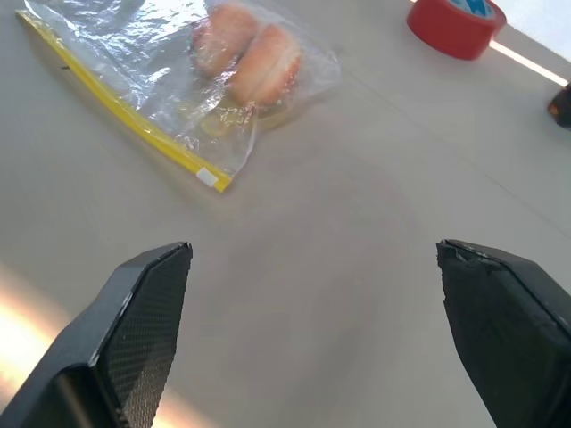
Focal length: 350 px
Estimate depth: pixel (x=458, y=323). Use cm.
8.5
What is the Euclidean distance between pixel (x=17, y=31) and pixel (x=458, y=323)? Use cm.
31.0
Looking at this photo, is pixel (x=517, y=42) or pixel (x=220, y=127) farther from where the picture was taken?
pixel (x=517, y=42)
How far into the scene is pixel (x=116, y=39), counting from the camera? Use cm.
25.4
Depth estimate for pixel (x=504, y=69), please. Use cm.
46.4
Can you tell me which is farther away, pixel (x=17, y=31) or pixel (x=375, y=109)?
pixel (x=375, y=109)
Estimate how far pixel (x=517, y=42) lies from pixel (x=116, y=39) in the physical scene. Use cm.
56.9
